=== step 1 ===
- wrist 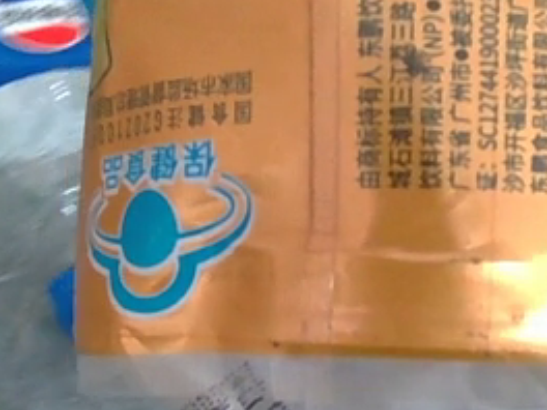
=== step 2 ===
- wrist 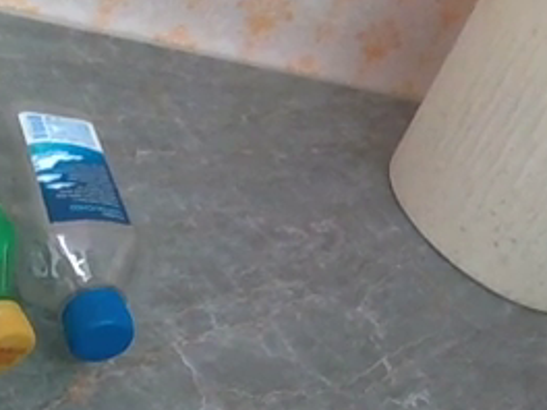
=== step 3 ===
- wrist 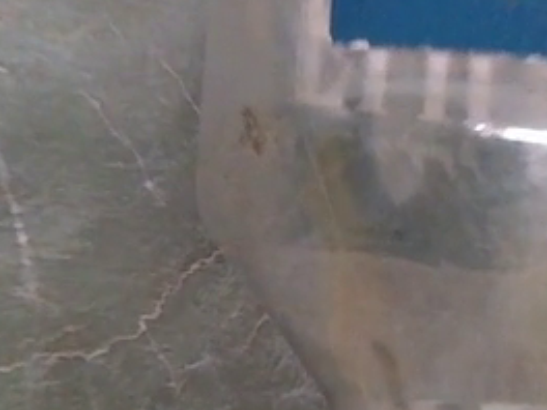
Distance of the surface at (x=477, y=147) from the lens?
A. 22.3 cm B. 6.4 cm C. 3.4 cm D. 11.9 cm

B. 6.4 cm

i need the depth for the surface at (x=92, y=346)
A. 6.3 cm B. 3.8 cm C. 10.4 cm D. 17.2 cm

C. 10.4 cm

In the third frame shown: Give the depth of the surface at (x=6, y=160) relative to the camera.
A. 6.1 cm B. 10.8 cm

B. 10.8 cm

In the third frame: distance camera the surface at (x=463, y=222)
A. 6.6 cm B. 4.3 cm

A. 6.6 cm

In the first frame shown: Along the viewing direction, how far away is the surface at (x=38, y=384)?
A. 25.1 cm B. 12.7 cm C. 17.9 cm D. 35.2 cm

A. 25.1 cm

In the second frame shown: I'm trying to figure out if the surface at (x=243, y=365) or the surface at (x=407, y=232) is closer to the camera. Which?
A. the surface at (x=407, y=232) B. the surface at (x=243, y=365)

B. the surface at (x=243, y=365)

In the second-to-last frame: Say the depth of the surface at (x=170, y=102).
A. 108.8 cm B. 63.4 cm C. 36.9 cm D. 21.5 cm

B. 63.4 cm

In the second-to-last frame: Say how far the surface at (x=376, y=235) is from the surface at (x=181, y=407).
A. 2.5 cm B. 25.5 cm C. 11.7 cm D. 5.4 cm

B. 25.5 cm

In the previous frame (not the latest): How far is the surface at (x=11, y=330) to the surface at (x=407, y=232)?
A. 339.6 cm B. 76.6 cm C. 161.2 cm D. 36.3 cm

D. 36.3 cm

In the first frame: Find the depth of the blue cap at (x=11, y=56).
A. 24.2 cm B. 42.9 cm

A. 24.2 cm

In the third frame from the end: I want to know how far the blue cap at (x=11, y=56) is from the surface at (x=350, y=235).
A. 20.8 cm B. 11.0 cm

A. 20.8 cm

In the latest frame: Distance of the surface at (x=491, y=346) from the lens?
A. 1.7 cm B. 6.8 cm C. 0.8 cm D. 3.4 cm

B. 6.8 cm

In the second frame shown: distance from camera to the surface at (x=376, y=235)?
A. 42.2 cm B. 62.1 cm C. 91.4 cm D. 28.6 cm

B. 62.1 cm

